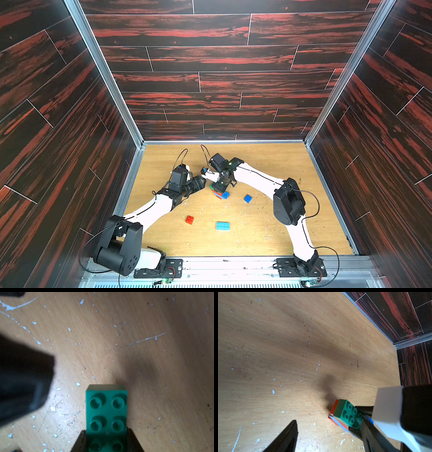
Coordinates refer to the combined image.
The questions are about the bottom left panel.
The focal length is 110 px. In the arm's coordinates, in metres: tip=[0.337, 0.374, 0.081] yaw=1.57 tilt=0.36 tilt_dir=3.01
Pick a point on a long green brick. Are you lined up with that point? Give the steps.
Long green brick: at (106, 410)
Spot straight below the gripper: (102, 436)
Offset right in the image: about 0.002 m
Offset up in the image: about 0.027 m
Image right, in the arm's axes = (cos(yaw), sin(yaw)) = (cos(1.57), sin(1.57)) = (0.001, 1.000)
Image up, in the arm's axes = (-sin(yaw), cos(yaw)) = (-1.000, 0.001)
Move = offset right * image right + offset up * image up = 0.002 * (0.001, 1.000) + 0.027 * (-1.000, 0.001) = (-0.027, 0.002) m
Target = tip + move = (0.337, 0.374) + (-0.027, 0.002) = (0.310, 0.376) m
Length of the move = sqrt((-0.027)^2 + 0.002^2) = 0.027 m
Lined up (within 0.02 m)? 0.027 >= 0.02, so no
